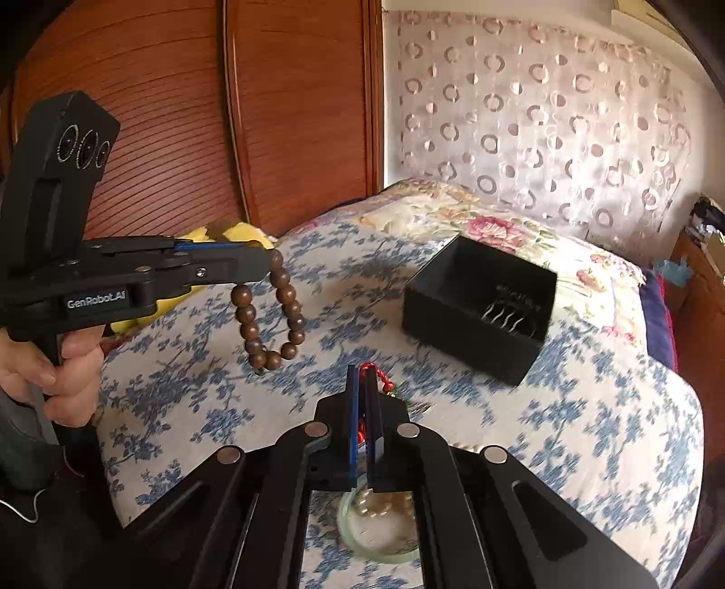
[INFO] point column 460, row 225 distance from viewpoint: 1.10 m
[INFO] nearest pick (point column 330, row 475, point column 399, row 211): point column 330, row 475
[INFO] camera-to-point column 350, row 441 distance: 0.08 m
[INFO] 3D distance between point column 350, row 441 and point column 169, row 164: 0.89 m
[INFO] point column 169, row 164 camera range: 0.60 m
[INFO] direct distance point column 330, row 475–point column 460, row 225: 1.18 m
